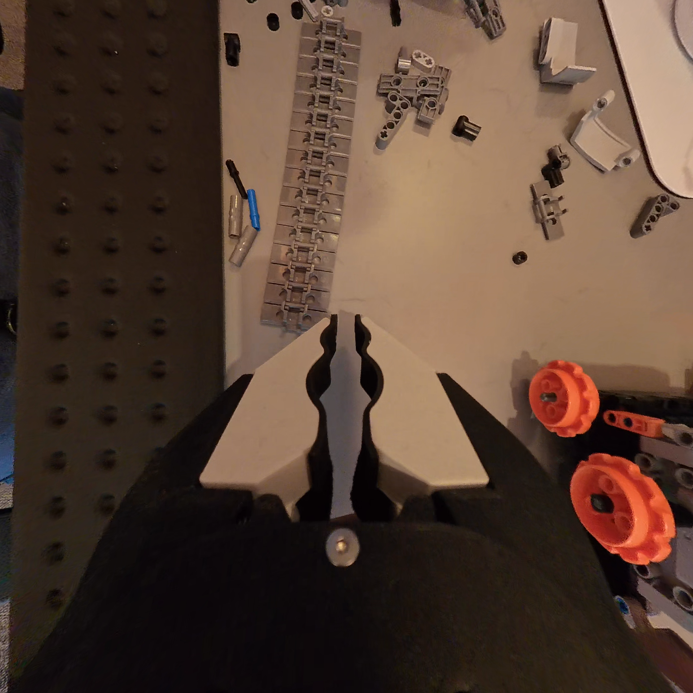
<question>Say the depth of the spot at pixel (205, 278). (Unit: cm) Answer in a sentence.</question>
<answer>From where the picture was taken, the spot at pixel (205, 278) is about 15.7 centimeters away.</answer>
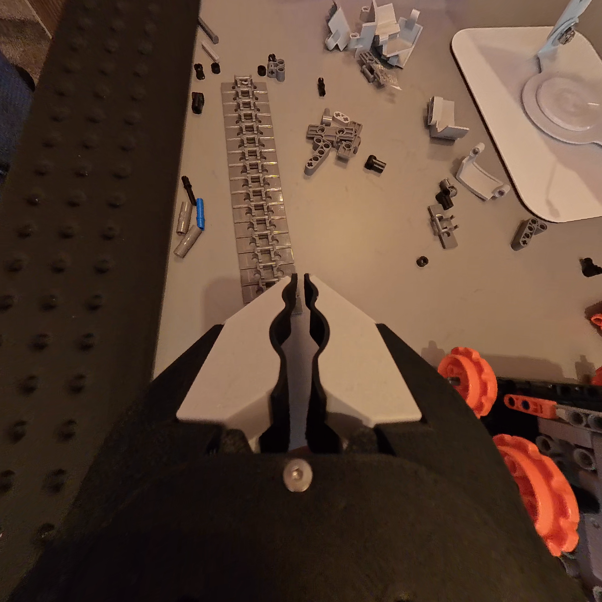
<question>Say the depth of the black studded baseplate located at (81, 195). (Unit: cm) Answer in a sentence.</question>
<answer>From where the picture was taken, the black studded baseplate located at (81, 195) is about 15.8 centimeters away.</answer>
